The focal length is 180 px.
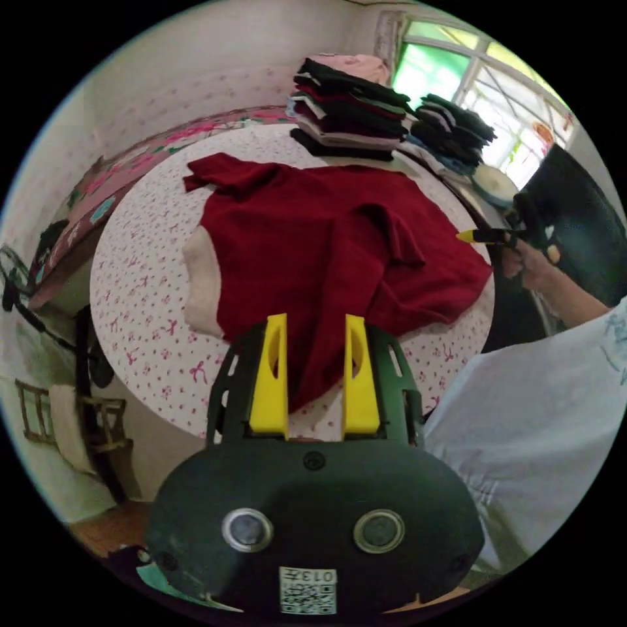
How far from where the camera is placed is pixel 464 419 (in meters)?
0.24

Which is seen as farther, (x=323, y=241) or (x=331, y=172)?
(x=331, y=172)

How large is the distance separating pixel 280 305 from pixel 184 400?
0.21 meters

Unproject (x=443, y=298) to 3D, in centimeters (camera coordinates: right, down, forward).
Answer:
(25.1, -3.7, 31.1)

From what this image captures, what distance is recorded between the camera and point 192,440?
0.20m

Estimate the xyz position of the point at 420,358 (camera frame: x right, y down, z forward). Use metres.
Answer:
(0.180, 0.070, 0.283)

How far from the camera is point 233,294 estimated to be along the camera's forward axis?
266 mm

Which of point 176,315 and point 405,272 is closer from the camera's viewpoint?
point 176,315

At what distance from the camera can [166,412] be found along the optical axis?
0.20 meters

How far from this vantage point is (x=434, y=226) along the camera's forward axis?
417 millimetres

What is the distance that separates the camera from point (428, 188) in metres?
0.55

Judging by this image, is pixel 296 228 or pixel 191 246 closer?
pixel 191 246

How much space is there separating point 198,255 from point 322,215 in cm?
25.7

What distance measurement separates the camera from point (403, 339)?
0.952 ft

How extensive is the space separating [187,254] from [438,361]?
0.49 meters

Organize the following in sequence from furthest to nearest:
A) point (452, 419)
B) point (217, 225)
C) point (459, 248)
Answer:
point (459, 248) → point (217, 225) → point (452, 419)

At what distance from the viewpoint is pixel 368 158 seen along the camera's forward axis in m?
0.56

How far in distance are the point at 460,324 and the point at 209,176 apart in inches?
28.10

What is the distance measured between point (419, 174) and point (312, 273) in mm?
802

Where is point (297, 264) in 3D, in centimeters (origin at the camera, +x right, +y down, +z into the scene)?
(-3.1, -9.1, 30.3)

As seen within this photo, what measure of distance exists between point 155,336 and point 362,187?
0.59m

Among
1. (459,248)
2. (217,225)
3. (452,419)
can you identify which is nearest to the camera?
(452,419)

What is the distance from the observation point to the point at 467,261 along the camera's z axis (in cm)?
38.4
